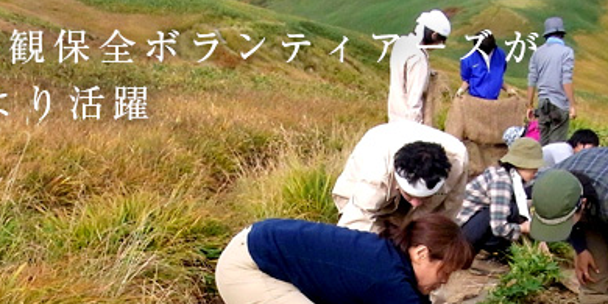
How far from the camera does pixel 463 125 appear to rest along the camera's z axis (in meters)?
7.93

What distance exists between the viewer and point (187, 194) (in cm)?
596

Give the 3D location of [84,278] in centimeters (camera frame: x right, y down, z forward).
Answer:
(-108, 63, 427)

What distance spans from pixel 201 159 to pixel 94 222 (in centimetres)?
241

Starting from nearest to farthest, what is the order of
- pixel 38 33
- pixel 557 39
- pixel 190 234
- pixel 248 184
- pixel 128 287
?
pixel 128 287, pixel 190 234, pixel 248 184, pixel 557 39, pixel 38 33

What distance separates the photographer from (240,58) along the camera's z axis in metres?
26.1

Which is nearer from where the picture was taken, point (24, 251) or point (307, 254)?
point (307, 254)

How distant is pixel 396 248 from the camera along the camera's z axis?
326 centimetres

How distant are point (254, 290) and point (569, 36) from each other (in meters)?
46.7

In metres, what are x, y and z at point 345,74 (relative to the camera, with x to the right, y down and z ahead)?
(1.46, -2.72, 30.04)

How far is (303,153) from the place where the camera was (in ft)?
27.7

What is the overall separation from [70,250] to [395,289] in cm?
231

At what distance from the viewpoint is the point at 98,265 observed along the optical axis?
181 inches

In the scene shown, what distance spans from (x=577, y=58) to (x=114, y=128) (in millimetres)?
39668

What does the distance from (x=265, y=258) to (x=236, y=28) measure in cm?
2820

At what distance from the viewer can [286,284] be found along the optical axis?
361 centimetres

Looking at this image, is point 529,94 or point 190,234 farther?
point 529,94

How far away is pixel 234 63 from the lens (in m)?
25.3

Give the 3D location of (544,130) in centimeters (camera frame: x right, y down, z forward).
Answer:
(254, -23, 890)

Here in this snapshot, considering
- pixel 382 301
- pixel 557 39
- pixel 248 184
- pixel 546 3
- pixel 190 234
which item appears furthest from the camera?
pixel 546 3

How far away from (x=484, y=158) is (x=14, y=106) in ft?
15.5

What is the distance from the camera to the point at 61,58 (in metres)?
15.4

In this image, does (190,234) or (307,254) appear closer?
(307,254)
